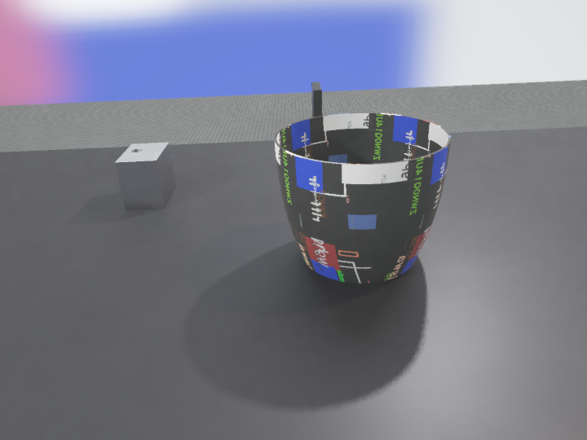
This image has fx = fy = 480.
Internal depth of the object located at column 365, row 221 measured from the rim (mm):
127 mm
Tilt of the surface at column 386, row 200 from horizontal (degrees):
87°
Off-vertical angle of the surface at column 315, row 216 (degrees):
7°
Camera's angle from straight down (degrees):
63°
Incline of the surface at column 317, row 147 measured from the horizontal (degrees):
86°
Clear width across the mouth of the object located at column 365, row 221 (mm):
161 mm
